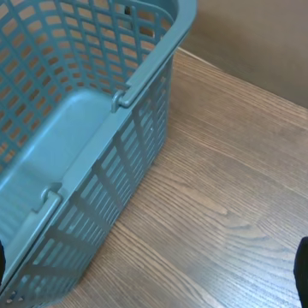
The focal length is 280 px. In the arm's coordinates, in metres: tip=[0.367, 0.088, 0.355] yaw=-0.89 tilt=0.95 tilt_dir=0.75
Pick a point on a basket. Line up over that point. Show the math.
Basket: at (101, 189)
Spot straight below the gripper: (167, 290)
Error right in the image: about -0.067 m
Error up in the image: about 0.095 m
Image right, in the arm's axes = (cos(yaw), sin(yaw)) = (cos(-0.89), sin(-0.89)) = (0.629, -0.777)
Image up, in the arm's axes = (-sin(yaw), cos(yaw)) = (0.777, 0.629)
Move = error right * image right + error up * image up = -0.067 * (0.629, -0.777) + 0.095 * (0.777, 0.629) = (0.032, 0.112) m
New position = tip + move = (0.367, 0.088) + (0.032, 0.112) = (0.399, 0.200) m
Distance to move = sqrt(0.032^2 + 0.112^2) = 0.116 m
Lined up before the move (within 0.02 m)? 0.116 >= 0.02, so no
